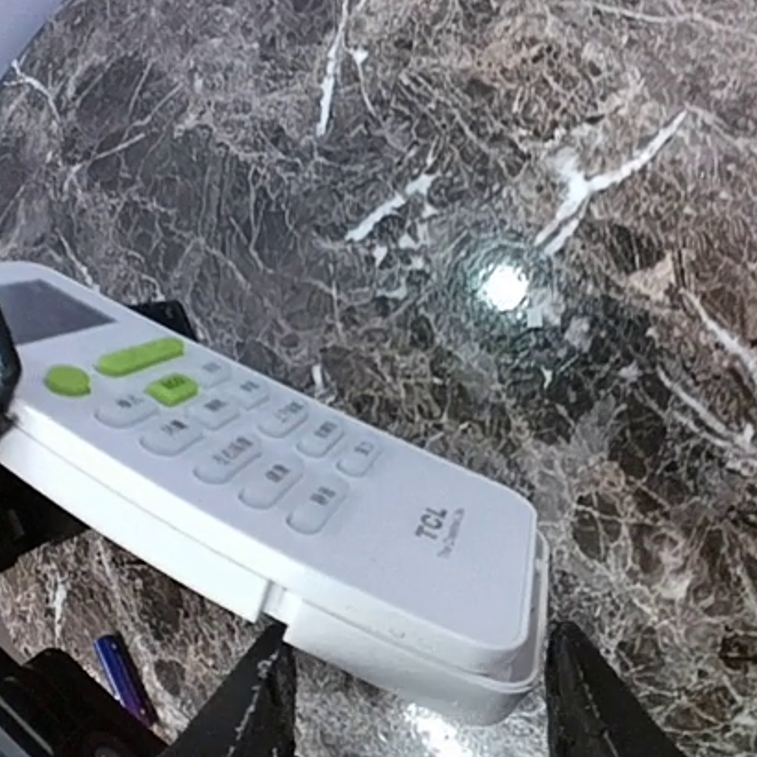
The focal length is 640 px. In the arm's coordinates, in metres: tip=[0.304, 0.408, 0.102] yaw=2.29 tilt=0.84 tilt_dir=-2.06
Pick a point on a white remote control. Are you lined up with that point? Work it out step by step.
White remote control: pixel (400, 565)
Going straight down, the gripper lands at: (420, 653)
Gap right in the picture ≈ 0.002 m
Gap up in the picture ≈ 0.016 m
Picture right, in the arm's axes = (cos(yaw), sin(yaw)) = (cos(2.29), sin(2.29)) = (-0.659, 0.752)
Picture up, in the arm's axes = (-sin(yaw), cos(yaw)) = (-0.752, -0.659)
Move = gap right * picture right + gap up * picture up = 0.002 * (-0.659, 0.752) + 0.016 * (-0.752, -0.659) = (-0.013, -0.009) m
New position = tip + move = (0.304, 0.408) + (-0.013, -0.009) = (0.291, 0.399) m
Length of the move = sqrt((-0.013)^2 + (-0.009)^2) = 0.016 m
Lined up (within 0.02 m)? 0.016 < 0.02, so yes
